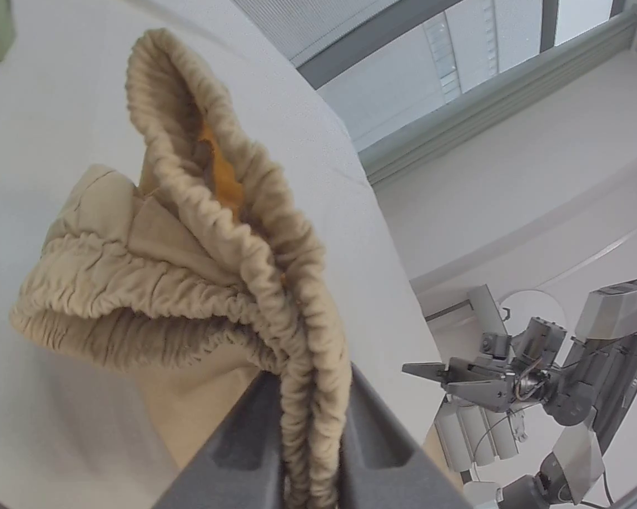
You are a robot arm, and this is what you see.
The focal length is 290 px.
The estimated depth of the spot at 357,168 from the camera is 1.29 m.
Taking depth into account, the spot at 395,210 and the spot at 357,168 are 0.92 m apart.
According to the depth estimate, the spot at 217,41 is 0.49 m from the camera.
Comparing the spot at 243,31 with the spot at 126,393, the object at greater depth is the spot at 243,31.
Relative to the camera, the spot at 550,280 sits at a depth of 2.10 m.
